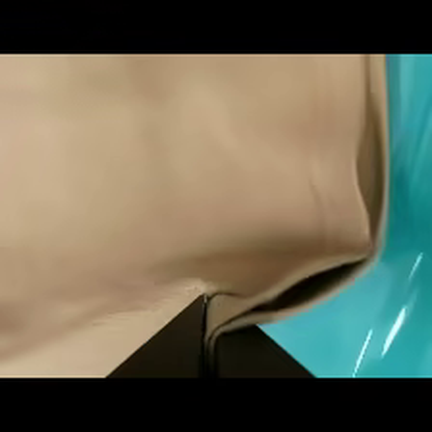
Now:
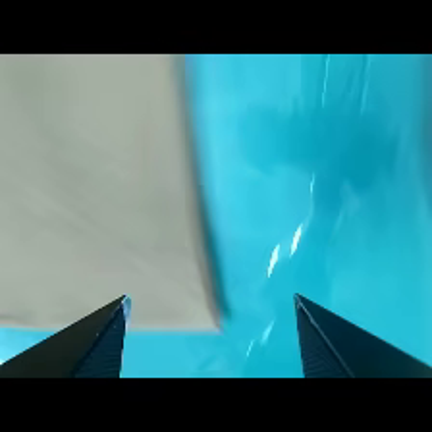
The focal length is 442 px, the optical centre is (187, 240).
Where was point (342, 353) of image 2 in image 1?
on the gripper
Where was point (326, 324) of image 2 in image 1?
on the gripper
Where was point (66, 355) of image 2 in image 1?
on the gripper
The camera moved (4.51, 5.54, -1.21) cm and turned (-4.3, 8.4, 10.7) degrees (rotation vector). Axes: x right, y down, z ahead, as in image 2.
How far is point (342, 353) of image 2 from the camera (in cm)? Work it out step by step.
Same point in image 1: it moves with the camera, so can't triangulate
Estimated depth: about 12.0 cm
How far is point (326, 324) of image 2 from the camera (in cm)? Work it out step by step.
Same point in image 1: it moves with the camera, so can't triangulate
Estimated depth: about 13.5 cm
